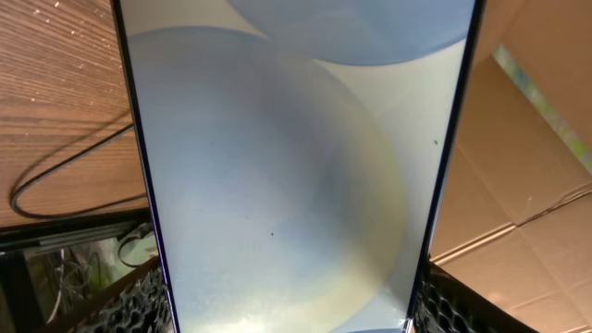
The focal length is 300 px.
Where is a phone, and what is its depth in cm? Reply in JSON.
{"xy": [297, 92], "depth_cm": 6.9}
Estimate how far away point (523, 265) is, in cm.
80.9
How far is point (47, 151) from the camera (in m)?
0.26
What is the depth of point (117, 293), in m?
0.07
